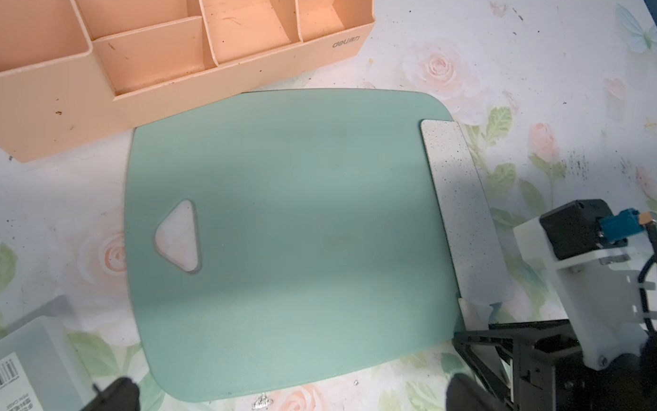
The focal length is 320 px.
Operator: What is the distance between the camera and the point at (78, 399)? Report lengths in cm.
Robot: 19.4 cm.
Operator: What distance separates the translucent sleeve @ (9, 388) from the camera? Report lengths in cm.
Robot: 17.9 cm.
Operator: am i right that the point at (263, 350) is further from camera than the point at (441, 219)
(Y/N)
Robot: N.
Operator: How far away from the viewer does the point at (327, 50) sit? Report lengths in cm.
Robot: 29.7 cm.
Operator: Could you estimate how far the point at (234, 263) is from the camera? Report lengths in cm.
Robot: 26.0 cm.
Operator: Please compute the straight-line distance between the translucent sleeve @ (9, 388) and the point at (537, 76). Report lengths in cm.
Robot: 59.1 cm.
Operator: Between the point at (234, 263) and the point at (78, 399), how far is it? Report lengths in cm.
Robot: 12.8 cm.
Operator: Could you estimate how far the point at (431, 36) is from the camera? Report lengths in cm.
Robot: 39.0 cm.
